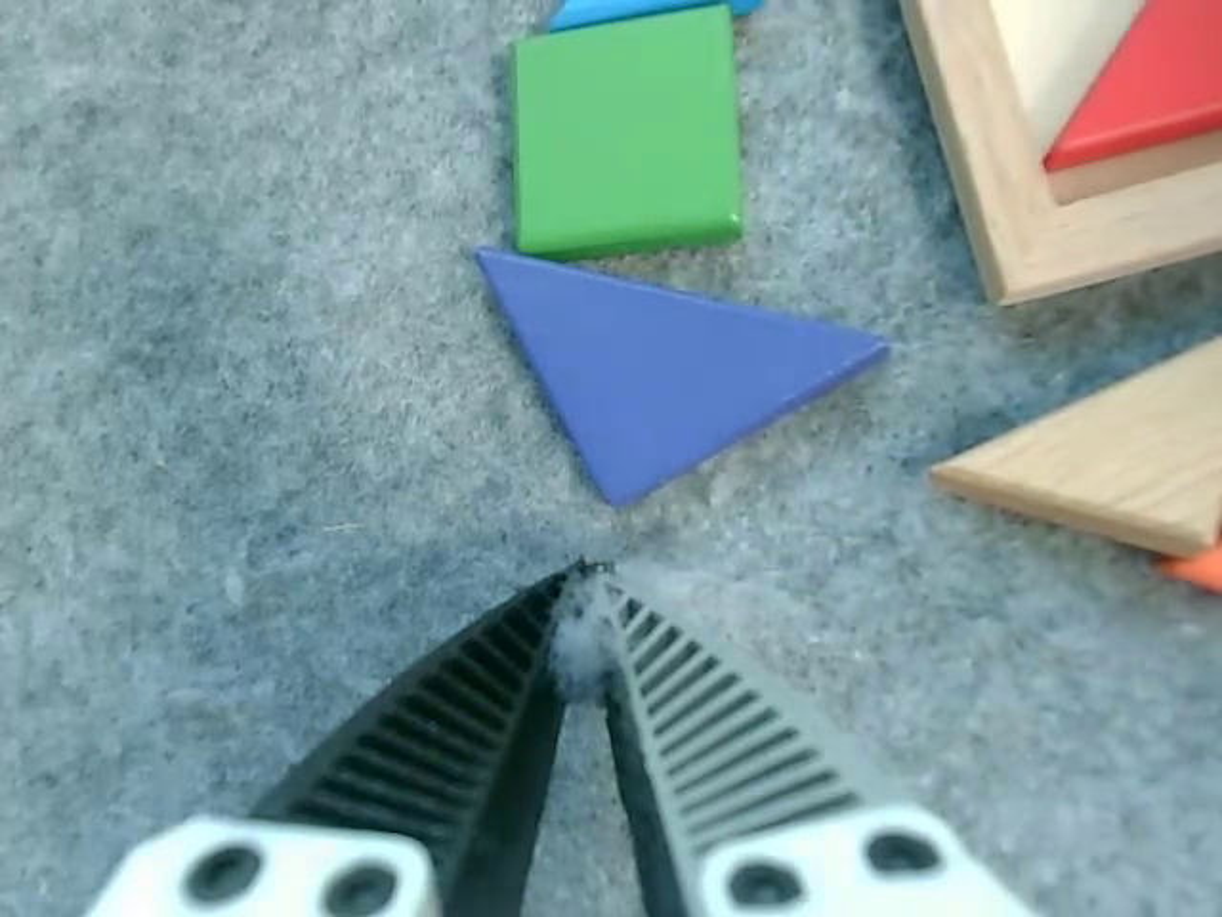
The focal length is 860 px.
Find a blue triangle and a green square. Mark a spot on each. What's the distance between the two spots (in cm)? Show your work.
Blue triangle: pixel (659, 373), depth ~ 12.7 cm
Green square: pixel (629, 130), depth ~ 13.0 cm
Gap in the image plane ~ 3.7 cm
Depth gap = 13.0 - 12.7 = 0.3 cm
Total distance = sqrt(gap in the image plane**2 + depth gap**2) = sqrt(3.7**2 + 0.3**2) = 3.7 cm
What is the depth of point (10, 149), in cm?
16.3
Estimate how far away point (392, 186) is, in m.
0.147
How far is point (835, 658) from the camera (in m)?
0.127
